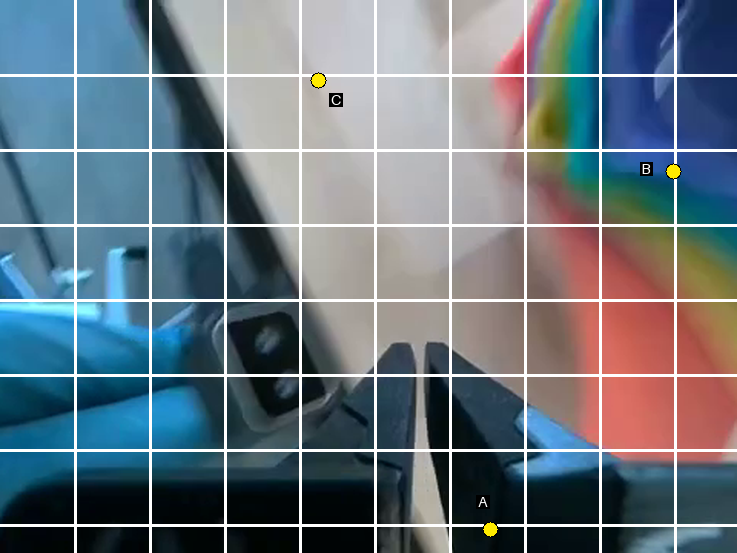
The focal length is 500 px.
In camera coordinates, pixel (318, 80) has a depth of twenty-one centimetres.
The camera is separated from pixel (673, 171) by nine centimetres.
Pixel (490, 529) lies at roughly six centimetres from the camera.
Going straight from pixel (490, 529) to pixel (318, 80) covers nineteen centimetres.
